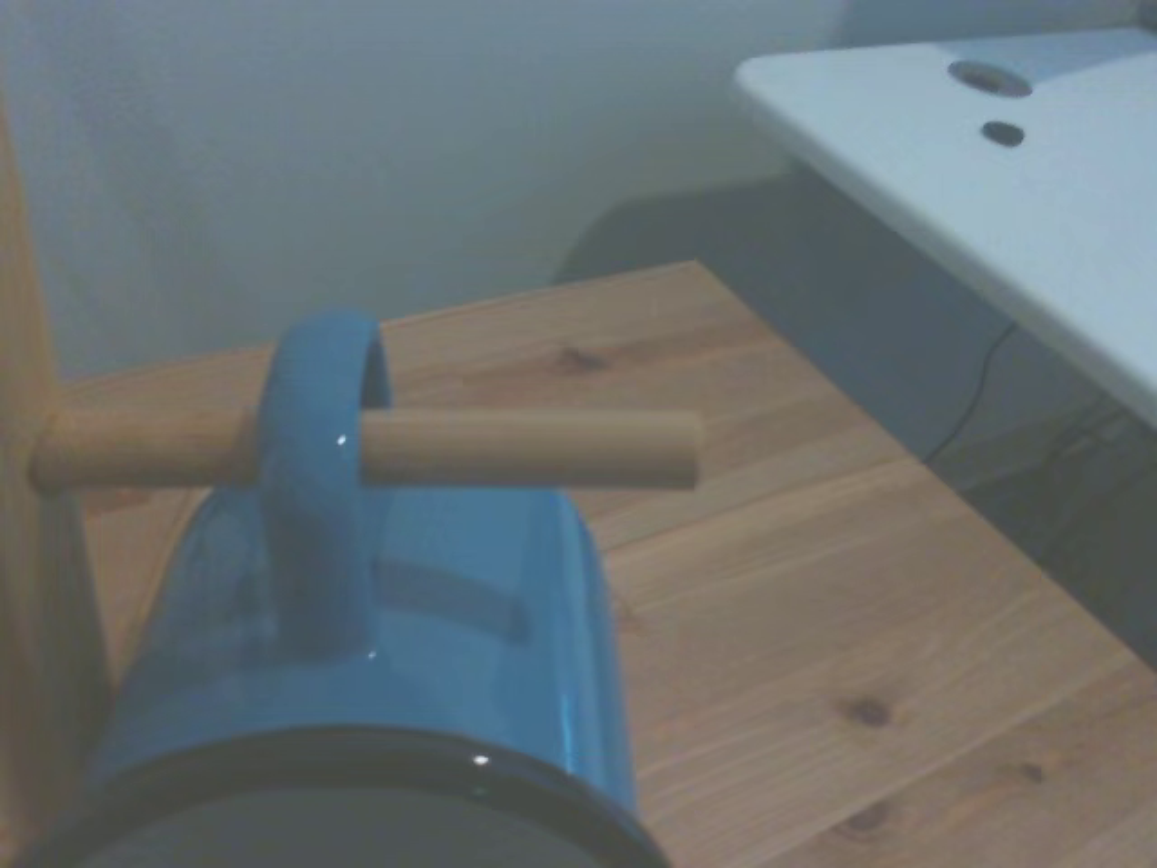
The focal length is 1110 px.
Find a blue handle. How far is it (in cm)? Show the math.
Pixel: (322, 519)
Edges: (259, 482), (362, 486)
Span in the image = √((362 - 259)² + (486 - 482)²) = 103 px
Real span ≈ 1.2 cm
Distance = focal length × real span / span in the image = 1110 × 1.2 / 103 = 12.9 cm
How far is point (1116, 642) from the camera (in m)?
0.460
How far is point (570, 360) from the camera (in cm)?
54.4
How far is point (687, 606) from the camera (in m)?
0.436
